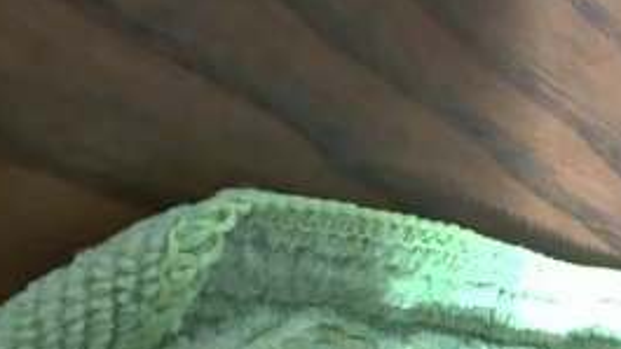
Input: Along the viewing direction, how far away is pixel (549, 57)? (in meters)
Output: The camera is 0.115 m from pixel (549, 57).
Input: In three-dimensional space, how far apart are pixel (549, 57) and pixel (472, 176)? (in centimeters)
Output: It comes to 2.2 cm.
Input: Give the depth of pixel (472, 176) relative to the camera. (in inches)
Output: 4.4 in, roughly.
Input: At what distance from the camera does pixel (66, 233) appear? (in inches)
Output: 2.9 in.
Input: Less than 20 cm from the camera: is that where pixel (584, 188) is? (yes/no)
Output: Yes.
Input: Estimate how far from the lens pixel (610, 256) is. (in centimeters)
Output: 14.5 cm.
